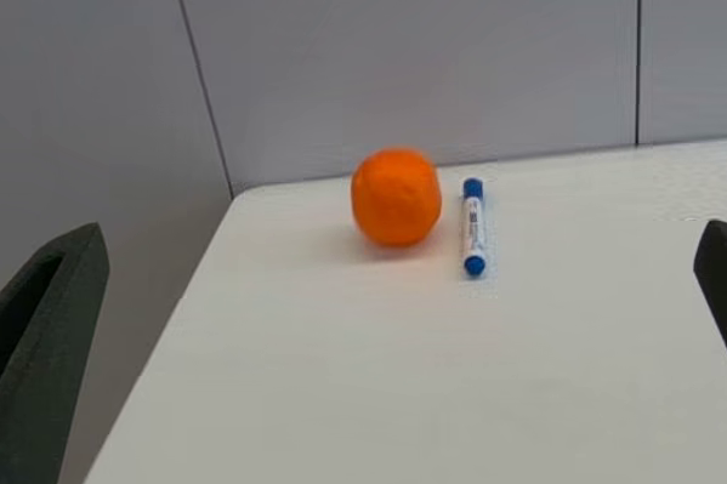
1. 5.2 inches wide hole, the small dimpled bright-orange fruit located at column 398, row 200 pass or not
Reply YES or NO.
YES
